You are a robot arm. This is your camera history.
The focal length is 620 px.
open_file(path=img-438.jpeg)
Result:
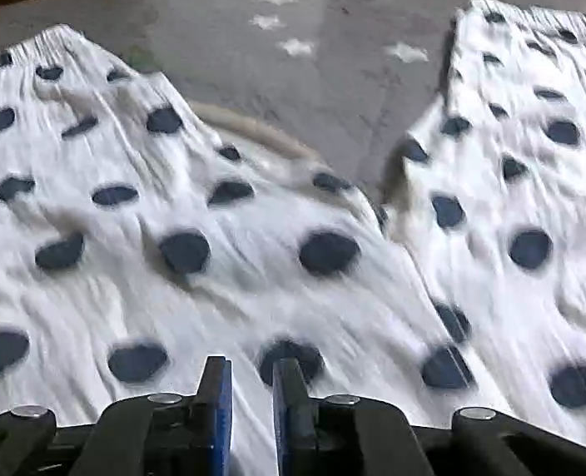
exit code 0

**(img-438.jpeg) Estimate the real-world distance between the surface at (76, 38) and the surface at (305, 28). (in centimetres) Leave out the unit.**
15.3

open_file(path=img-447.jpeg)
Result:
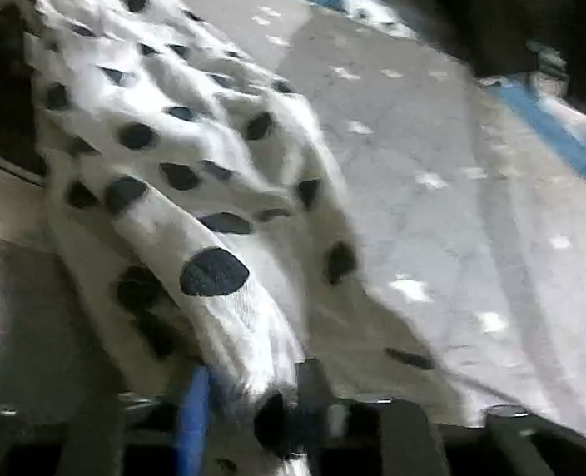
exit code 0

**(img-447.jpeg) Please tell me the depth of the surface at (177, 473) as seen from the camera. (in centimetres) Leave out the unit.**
9.9

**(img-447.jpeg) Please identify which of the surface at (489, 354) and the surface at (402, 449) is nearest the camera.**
surface at (402, 449)

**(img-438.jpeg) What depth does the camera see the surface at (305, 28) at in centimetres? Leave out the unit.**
40.7

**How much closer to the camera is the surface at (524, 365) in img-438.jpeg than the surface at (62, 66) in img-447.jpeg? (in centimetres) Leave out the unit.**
13.0

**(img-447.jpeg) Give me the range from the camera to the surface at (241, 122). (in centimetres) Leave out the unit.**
36.0

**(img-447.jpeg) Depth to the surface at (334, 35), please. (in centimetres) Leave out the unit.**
67.1

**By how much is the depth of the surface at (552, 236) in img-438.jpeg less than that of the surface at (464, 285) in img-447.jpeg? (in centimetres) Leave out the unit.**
12.2

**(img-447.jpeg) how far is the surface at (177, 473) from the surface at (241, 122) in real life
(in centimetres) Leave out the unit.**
28.3

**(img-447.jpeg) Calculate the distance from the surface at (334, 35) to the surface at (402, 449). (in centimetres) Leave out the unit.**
63.7

